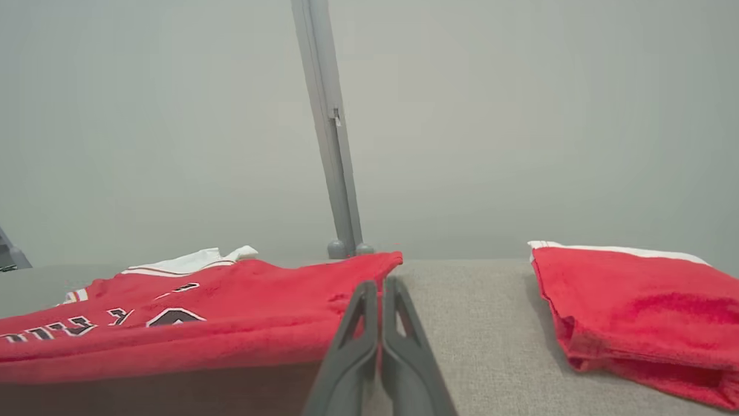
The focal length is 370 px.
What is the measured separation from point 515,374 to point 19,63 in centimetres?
108.5

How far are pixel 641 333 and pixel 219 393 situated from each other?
0.296m

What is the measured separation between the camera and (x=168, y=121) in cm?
75.9

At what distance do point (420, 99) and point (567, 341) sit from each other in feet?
1.527

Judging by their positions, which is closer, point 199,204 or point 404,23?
point 404,23

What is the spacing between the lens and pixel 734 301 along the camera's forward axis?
24.7 cm

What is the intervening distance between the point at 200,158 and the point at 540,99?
639mm

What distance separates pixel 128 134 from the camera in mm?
792

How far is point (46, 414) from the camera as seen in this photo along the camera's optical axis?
24.9cm

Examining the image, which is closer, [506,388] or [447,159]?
[506,388]

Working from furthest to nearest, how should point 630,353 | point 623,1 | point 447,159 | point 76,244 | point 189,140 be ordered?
point 76,244 → point 189,140 → point 447,159 → point 623,1 → point 630,353

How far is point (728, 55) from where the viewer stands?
1.586 ft

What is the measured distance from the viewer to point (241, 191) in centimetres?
78.0

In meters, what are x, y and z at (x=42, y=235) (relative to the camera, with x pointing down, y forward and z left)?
(0.072, 0.980, 0.890)

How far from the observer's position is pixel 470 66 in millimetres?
583

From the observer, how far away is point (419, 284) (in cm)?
37.3

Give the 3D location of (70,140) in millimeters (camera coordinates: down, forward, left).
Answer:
(-150, 835, 671)

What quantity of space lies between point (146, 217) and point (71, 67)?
1.085ft

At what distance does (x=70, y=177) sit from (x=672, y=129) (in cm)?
120.1

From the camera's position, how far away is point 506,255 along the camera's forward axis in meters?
0.673

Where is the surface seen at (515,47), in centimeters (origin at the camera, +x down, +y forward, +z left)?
(-23.0, 55.7, -21.0)

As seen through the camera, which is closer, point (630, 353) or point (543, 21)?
point (630, 353)

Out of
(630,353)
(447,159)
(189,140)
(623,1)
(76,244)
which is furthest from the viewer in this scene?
(76,244)
